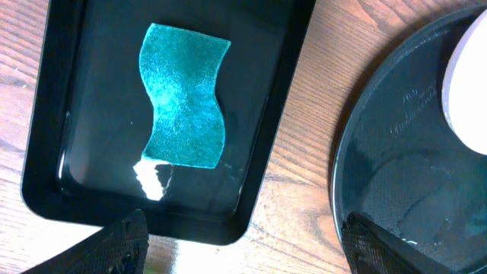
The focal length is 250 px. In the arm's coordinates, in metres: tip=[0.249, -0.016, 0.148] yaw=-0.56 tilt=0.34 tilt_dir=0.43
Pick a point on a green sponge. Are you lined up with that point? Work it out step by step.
Green sponge: at (181, 53)
Going straight down, the gripper lands at: (216, 150)
Gap right in the picture: about -0.028 m
Gap up in the picture: about 0.083 m
Picture right, in the arm's axes = (cos(yaw), sin(yaw)) = (cos(-0.56), sin(-0.56)) = (0.847, -0.531)
Picture up, in the arm's axes = (-sin(yaw), cos(yaw)) = (0.531, 0.847)
Move = gap right * picture right + gap up * picture up = -0.028 * (0.847, -0.531) + 0.083 * (0.531, 0.847) = (0.020, 0.085) m
New position = tip + move = (0.249, -0.016) + (0.020, 0.085) = (0.269, 0.069) m
Distance to move = sqrt(0.020^2 + 0.085^2) = 0.087 m
Lined up (within 0.02 m)? 0.087 >= 0.02, so no
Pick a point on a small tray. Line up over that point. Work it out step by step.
Small tray: at (409, 178)
Going straight down, the gripper lands at: (216, 150)
Gap right in the picture: about 0.231 m
Gap up in the picture: about -0.047 m
Picture right, in the arm's axes = (cos(yaw), sin(yaw)) = (cos(-0.56), sin(-0.56)) = (0.847, -0.531)
Picture up, in the arm's axes = (-sin(yaw), cos(yaw)) = (0.531, 0.847)
Move = gap right * picture right + gap up * picture up = 0.231 * (0.847, -0.531) + (-0.047) * (0.531, 0.847) = (0.171, -0.162) m
New position = tip + move = (0.249, -0.016) + (0.171, -0.162) = (0.420, -0.178) m
Distance to move = sqrt(0.171^2 + (-0.162)^2) = 0.236 m
Lined up before moving (within 0.02 m)? 0.236 >= 0.02, so no
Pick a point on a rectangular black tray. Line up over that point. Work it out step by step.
Rectangular black tray: at (90, 126)
Going straight down, the gripper lands at: (216, 150)
Gap right in the picture: about -0.112 m
Gap up in the picture: about 0.021 m
Picture right, in the arm's axes = (cos(yaw), sin(yaw)) = (cos(-0.56), sin(-0.56)) = (0.847, -0.531)
Picture up, in the arm's axes = (-sin(yaw), cos(yaw)) = (0.531, 0.847)
Move = gap right * picture right + gap up * picture up = -0.112 * (0.847, -0.531) + 0.021 * (0.531, 0.847) = (-0.084, 0.077) m
New position = tip + move = (0.249, -0.016) + (-0.084, 0.077) = (0.165, 0.061) m
Distance to move = sqrt((-0.084)^2 + 0.077^2) = 0.114 m
Lined up before moving (within 0.02 m)? 0.114 >= 0.02, so no
